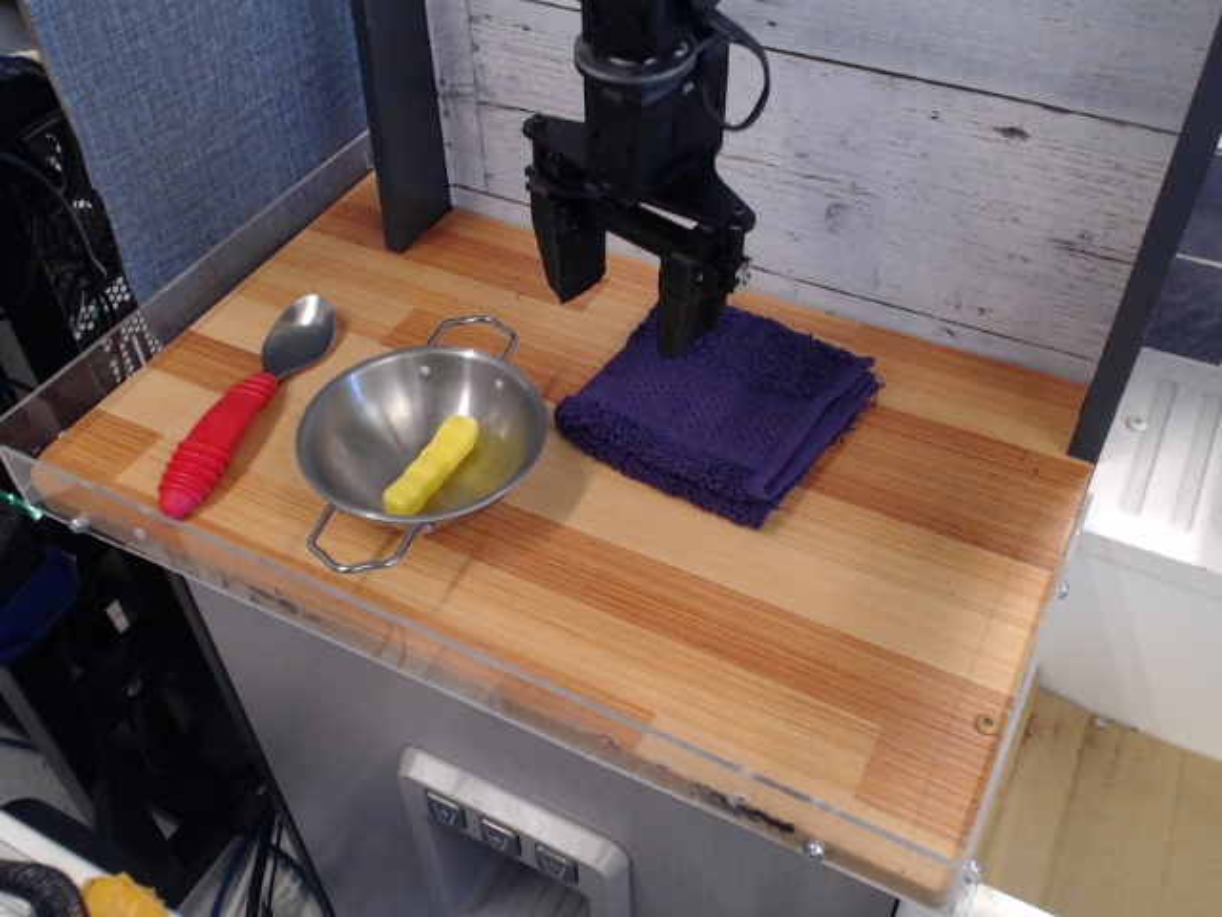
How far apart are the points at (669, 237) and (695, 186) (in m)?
0.021
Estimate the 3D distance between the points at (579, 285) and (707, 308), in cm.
5.9
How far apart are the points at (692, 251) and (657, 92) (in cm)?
5.5
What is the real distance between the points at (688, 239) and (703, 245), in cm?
0.7
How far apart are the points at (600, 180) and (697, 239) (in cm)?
4.1
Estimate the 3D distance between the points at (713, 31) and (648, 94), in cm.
3.9
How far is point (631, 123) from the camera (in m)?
0.384
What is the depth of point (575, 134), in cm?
42.8
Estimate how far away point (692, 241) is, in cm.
40.5
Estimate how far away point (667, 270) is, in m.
0.409
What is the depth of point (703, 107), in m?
0.402
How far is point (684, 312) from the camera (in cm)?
41.6
